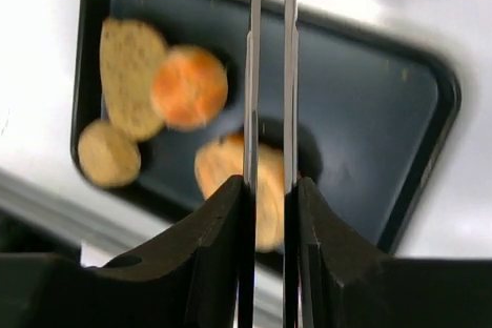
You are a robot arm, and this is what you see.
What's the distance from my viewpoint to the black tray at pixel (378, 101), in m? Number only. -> 0.330
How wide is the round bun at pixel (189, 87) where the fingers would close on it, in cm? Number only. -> 6.2
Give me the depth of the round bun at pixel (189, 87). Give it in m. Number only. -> 0.336
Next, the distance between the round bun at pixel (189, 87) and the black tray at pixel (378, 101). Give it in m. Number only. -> 0.153
